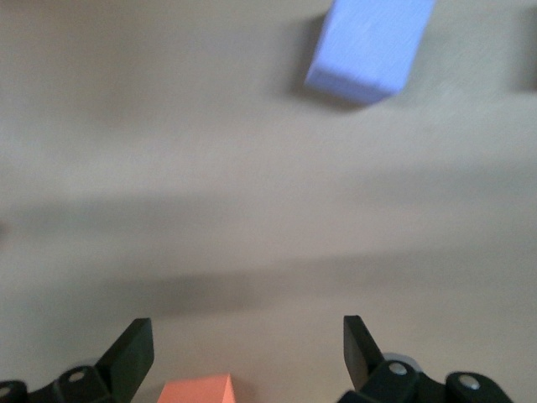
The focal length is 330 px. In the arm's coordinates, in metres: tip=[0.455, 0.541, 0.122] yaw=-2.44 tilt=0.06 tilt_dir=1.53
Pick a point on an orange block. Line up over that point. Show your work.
Orange block: pixel (211, 389)
Where the gripper would land: (262, 248)
Error right in the picture ≈ -0.047 m
Error up in the picture ≈ -0.127 m
Picture right, in the arm's axes = (cos(yaw), sin(yaw)) = (cos(-2.44), sin(-2.44)) = (-0.764, -0.645)
Picture up, in the arm's axes = (-sin(yaw), cos(yaw)) = (0.645, -0.764)
Move = error right × picture right + error up × picture up = -0.047 × (-0.764, -0.645) + (-0.127) × (0.645, -0.764) = (-0.046, 0.127) m
New position = tip + move = (0.455, 0.541) + (-0.046, 0.127) = (0.409, 0.668) m
Length of the move = √((-0.046)² + 0.127²) = 0.135 m
Lined up before the move (within 0.02 m)? 0.135 ≥ 0.02, so no
